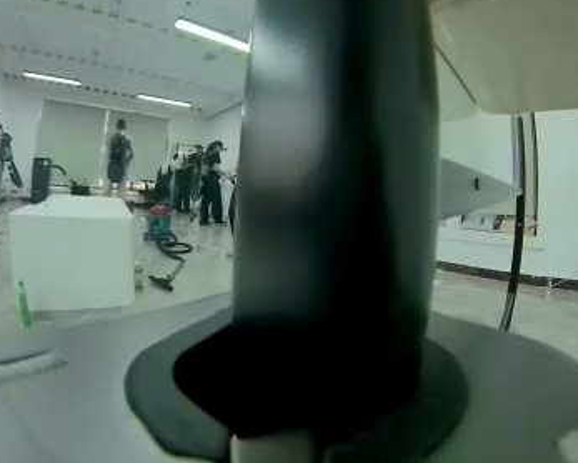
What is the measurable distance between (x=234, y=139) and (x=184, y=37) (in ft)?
8.697

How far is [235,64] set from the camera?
11.320 feet

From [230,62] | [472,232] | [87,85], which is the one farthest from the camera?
[87,85]

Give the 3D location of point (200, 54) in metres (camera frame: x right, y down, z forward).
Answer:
(-1.419, -2.631, 3.119)

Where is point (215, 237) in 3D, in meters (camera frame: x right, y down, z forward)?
(-1.026, 0.100, 3.535)

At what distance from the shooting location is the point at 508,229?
5.893ft

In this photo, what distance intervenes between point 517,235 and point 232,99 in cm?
561.4

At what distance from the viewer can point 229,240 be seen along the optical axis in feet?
11.113

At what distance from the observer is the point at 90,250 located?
1269 millimetres

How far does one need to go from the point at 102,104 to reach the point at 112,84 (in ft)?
2.596

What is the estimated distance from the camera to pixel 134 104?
16.001ft

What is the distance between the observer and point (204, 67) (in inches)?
141.30

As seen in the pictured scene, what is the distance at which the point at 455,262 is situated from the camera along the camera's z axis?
2.133 metres

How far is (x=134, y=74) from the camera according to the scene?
371.4 centimetres

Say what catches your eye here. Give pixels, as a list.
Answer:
- dark post (323, 80)

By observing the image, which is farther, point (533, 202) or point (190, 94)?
point (190, 94)

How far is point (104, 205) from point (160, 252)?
3.054 feet

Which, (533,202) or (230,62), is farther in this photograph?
(230,62)
